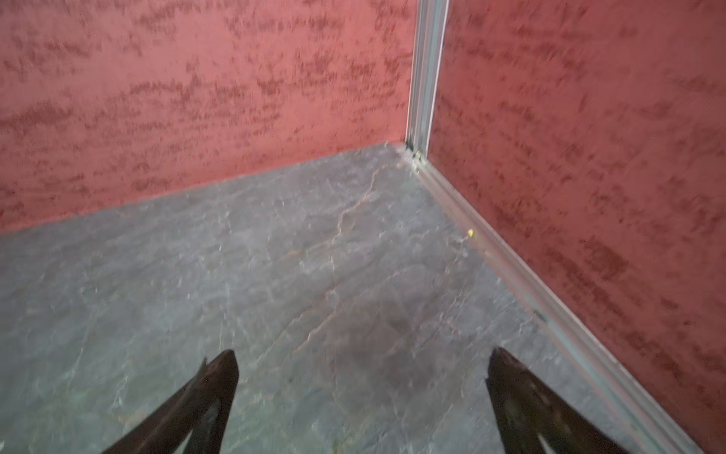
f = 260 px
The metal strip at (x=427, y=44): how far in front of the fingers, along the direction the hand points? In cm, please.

40.2 cm

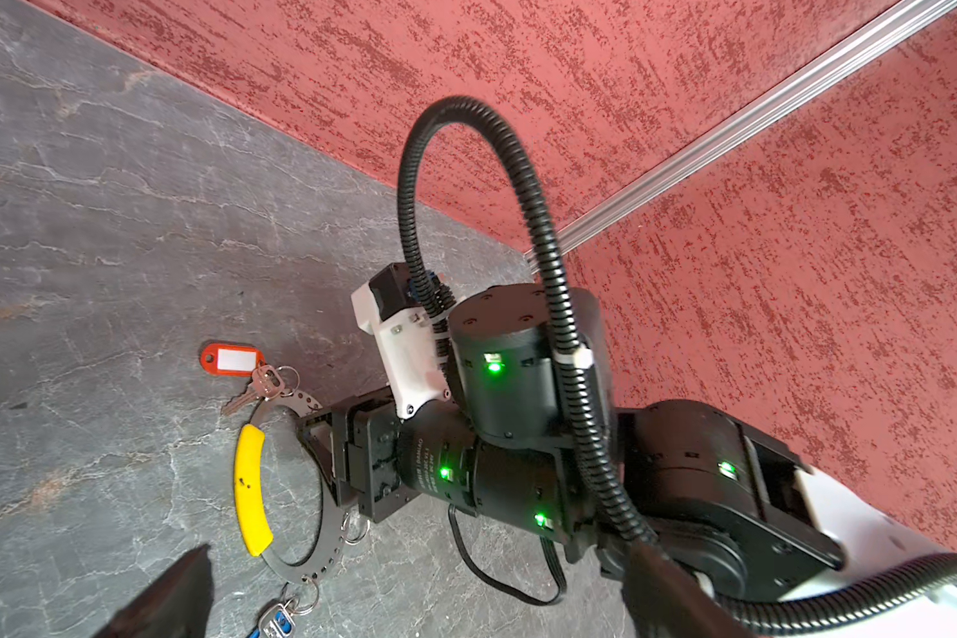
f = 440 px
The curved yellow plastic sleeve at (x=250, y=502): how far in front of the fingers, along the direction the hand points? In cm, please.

15.6 cm

